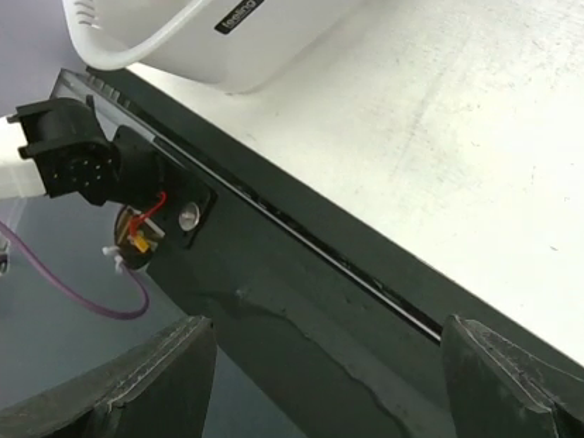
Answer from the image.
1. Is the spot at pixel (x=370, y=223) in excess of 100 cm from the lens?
No
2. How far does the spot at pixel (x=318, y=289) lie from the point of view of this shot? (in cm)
48.0
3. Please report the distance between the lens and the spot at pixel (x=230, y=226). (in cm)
55.9
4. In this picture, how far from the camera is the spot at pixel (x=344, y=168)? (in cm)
48.2
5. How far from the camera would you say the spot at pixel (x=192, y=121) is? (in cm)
62.5
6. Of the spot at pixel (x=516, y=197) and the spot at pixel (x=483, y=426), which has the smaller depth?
spot at pixel (x=483, y=426)
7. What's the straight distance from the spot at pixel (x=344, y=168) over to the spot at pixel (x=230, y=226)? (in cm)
14.1
